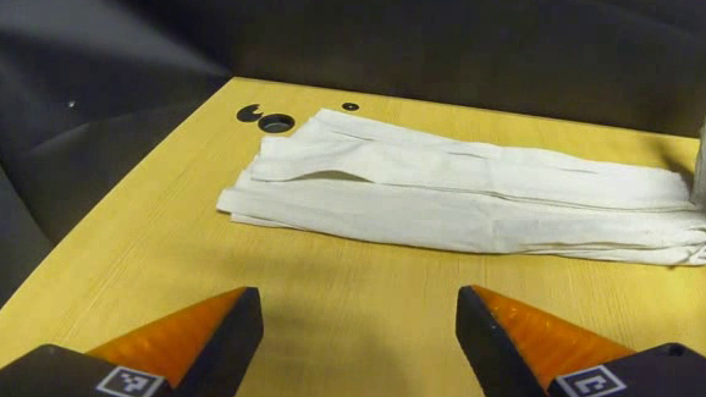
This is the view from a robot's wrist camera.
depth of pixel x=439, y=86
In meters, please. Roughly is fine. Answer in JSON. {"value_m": 0.57}
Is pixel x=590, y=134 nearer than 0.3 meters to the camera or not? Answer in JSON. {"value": false}
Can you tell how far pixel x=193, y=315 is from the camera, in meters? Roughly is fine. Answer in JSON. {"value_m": 0.13}
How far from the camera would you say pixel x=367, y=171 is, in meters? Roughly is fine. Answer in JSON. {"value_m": 0.47}
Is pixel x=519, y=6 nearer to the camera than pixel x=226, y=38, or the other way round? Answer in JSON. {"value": "pixel x=519, y=6"}
